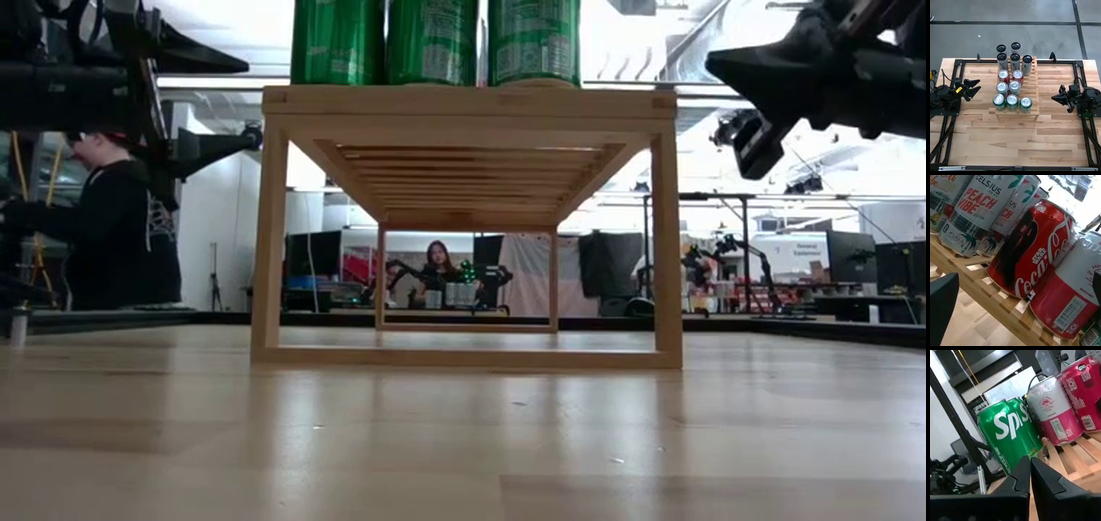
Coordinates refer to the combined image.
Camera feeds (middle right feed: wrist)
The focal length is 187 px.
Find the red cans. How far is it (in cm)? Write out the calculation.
Location: (1044, 259)
Opposite edges: (1005, 290), (1061, 208)
Size in the image = √((1061 − 1005)² + (290 − 208)²) = 99 px
Physical size ≈ 11.9 cm
Depth = focal length × physical size / size in the image = 187 × 11.9 / 99 = 22.5 cm
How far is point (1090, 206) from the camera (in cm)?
484.2
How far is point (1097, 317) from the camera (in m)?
0.210
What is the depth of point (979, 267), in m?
0.284
